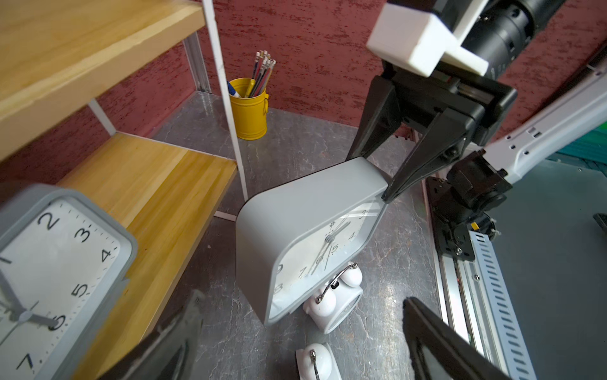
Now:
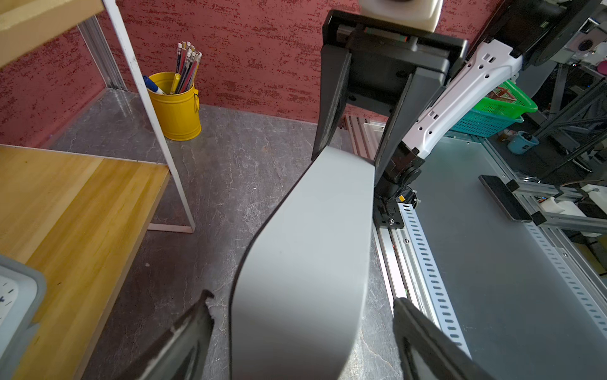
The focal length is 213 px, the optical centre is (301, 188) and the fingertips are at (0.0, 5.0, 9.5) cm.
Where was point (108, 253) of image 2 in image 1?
[182, 231]
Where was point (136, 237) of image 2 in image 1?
[204, 221]
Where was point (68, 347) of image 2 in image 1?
[145, 303]
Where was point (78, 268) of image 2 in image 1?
[160, 240]
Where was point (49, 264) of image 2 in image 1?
[141, 232]
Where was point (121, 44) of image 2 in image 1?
[214, 54]
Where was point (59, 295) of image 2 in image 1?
[145, 259]
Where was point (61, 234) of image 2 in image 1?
[151, 209]
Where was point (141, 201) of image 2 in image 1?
[211, 190]
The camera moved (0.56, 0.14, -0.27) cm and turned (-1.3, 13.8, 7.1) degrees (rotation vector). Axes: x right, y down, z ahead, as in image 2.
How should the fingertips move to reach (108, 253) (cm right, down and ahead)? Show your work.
Same point in image 1: (182, 231)
Lens distortion: small
Corrected for the turn = (182, 231) rotated by (1.3, -13.8, -7.1) degrees = (111, 254)
Parallax in x = 111 - 108 = 3 px, too small to triangulate
Depth ≈ 20.8 cm
Right of the camera ≈ -18.9 cm
Down from the camera ≈ 6.0 cm
From the fingertips = (right, down, depth) - fingertips = (-18.9, 6.0, 20.8) - (0.0, 5.0, 9.5) = (-18.9, 1.0, 11.3) cm
Between the fingers? no
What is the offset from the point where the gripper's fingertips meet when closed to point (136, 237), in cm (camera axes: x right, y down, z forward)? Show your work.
Same point in image 1: (204, 221)
Lens distortion: small
Corrected for the turn = (204, 221) rotated by (1.3, -13.8, -7.1) degrees = (139, 238)
Parallax in x = 139 - 136 = 3 px, too small to triangulate
Depth ≈ 22.3 cm
Right of the camera ≈ -17.3 cm
Down from the camera ≈ 4.8 cm
From the fingertips = (right, down, depth) - fingertips = (-17.3, 4.8, 22.3) - (0.0, 5.0, 9.5) = (-17.3, -0.2, 12.8) cm
Between the fingers? no
